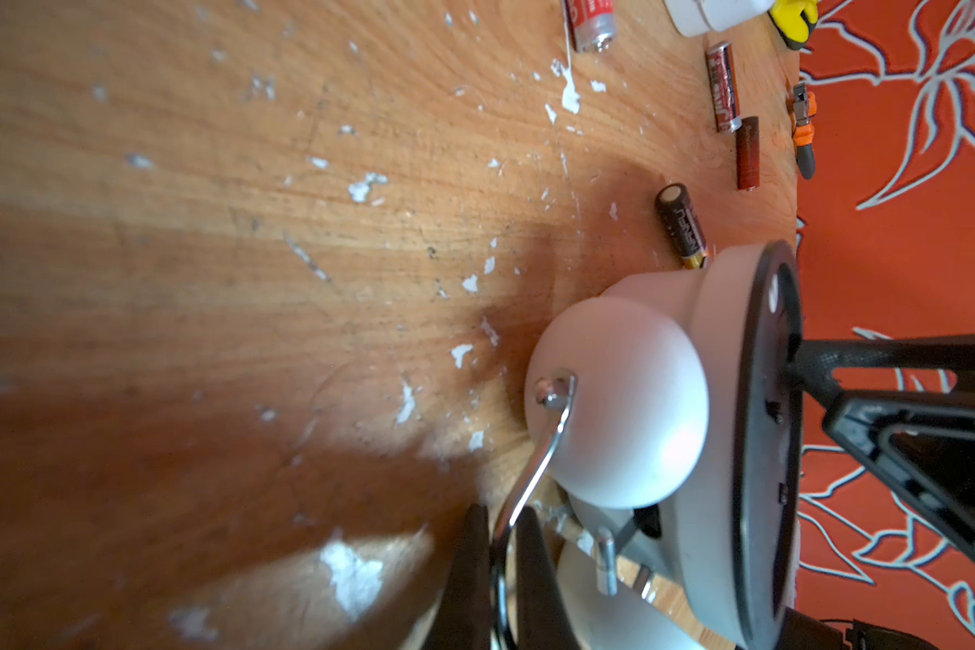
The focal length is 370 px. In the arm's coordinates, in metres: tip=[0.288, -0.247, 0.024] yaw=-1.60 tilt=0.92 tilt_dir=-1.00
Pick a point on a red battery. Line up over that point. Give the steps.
Red battery: at (591, 21)
Where the gripper would land: (488, 512)
Gap right in the picture ~ 0.035 m
Gap up in the picture ~ 0.139 m
Picture right, in the arm's axes = (cos(yaw), sin(yaw)) = (cos(-1.60), sin(-1.60)) = (-0.029, -1.000)
Picture up, in the arm's axes = (-sin(yaw), cos(yaw)) = (1.000, -0.029)
Move = gap right * picture right + gap up * picture up = 0.035 * (-0.029, -1.000) + 0.139 * (1.000, -0.029) = (0.138, -0.039) m
New position = tip + move = (0.288, -0.247) + (0.138, -0.039) = (0.426, -0.286) m
Distance to move = sqrt(0.138**2 + (-0.039)**2) = 0.143 m
Lined up before the move (within 0.02 m)? 0.143 >= 0.02, so no
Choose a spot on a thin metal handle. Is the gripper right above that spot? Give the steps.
Thin metal handle: at (555, 392)
Where the gripper would land: (488, 512)
Gap right in the picture ~ 0.003 m
Gap up in the picture ~ 0.033 m
Picture right, in the arm's axes = (cos(yaw), sin(yaw)) = (cos(-1.60), sin(-1.60)) = (-0.029, -1.000)
Picture up, in the arm's axes = (-sin(yaw), cos(yaw)) = (1.000, -0.029)
Move = gap right * picture right + gap up * picture up = 0.003 * (-0.029, -1.000) + 0.033 * (1.000, -0.029) = (0.033, -0.004) m
New position = tip + move = (0.288, -0.247) + (0.033, -0.004) = (0.321, -0.251) m
Distance to move = sqrt(0.033**2 + (-0.004)**2) = 0.033 m
Lined up (within 0.02 m)? 0.033 >= 0.02, so no
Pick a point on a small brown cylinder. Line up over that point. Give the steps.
Small brown cylinder: at (748, 158)
Where the gripper would land: (488, 512)
Gap right in the picture ~ 0.254 m
Gap up in the picture ~ 0.160 m
Picture right, in the arm's axes = (cos(yaw), sin(yaw)) = (cos(-1.60), sin(-1.60)) = (-0.029, -1.000)
Picture up, in the arm's axes = (-sin(yaw), cos(yaw)) = (1.000, -0.029)
Move = gap right * picture right + gap up * picture up = 0.254 * (-0.029, -1.000) + 0.160 * (1.000, -0.029) = (0.153, -0.259) m
New position = tip + move = (0.288, -0.247) + (0.153, -0.259) = (0.441, -0.506) m
Distance to move = sqrt(0.153**2 + (-0.259)**2) = 0.301 m
Lined up before the move (within 0.02 m)? 0.301 >= 0.02, so no
